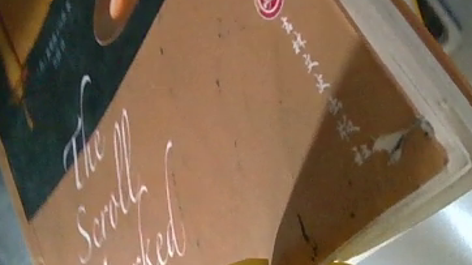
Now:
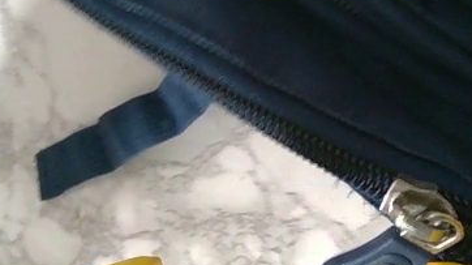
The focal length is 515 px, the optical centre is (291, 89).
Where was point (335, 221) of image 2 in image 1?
out of view
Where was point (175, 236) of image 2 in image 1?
out of view
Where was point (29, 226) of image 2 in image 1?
out of view
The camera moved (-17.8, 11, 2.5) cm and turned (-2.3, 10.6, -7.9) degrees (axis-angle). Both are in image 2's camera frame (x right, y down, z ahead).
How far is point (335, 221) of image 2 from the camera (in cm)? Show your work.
Same point in image 1: out of view, so can't triangulate
Depth ≈ 19.3 cm
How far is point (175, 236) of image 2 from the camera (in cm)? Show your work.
Same point in image 1: out of view, so can't triangulate
Depth ≈ 22.2 cm
